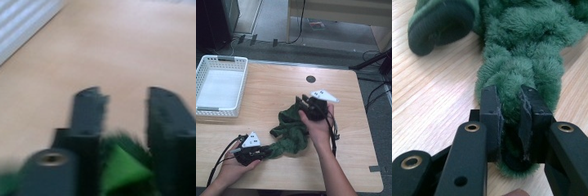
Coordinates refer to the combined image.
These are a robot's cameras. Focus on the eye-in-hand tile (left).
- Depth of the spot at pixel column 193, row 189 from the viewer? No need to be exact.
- 3 inches
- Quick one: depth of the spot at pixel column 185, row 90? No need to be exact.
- 12 inches
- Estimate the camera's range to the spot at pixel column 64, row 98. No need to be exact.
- 13 inches
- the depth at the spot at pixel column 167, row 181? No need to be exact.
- 3 inches
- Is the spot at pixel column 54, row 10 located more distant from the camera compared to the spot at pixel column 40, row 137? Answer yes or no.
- yes
